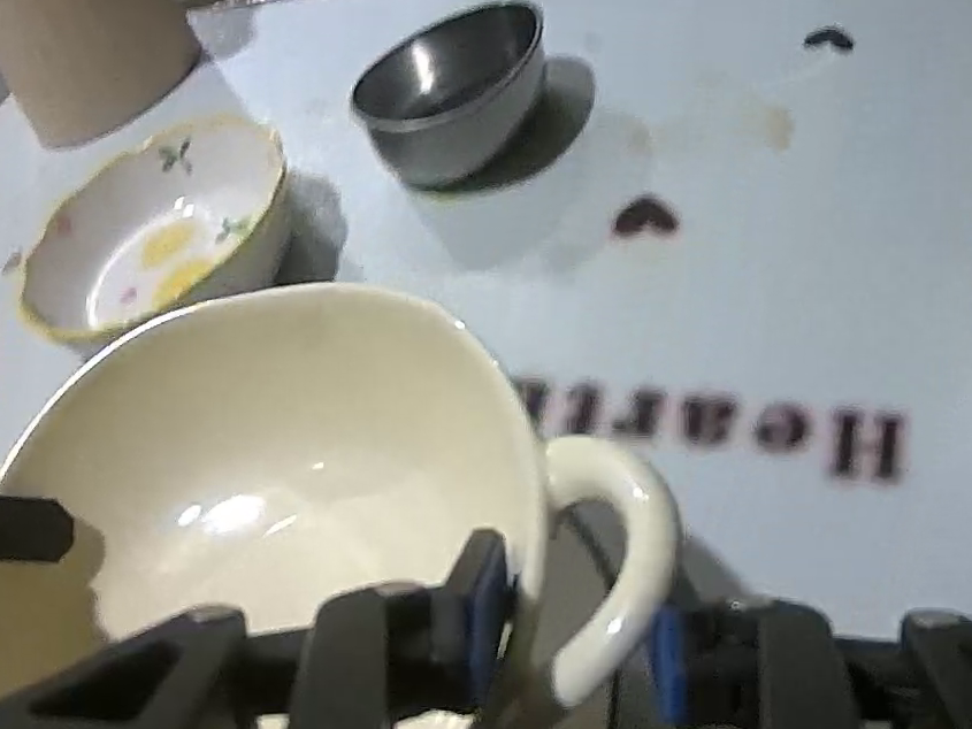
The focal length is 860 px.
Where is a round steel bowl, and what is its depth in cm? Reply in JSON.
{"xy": [469, 121], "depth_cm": 37.9}
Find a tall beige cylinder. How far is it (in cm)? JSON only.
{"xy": [79, 16], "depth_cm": 47.6}
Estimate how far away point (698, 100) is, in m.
0.423
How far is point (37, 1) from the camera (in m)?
0.453
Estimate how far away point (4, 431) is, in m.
0.368
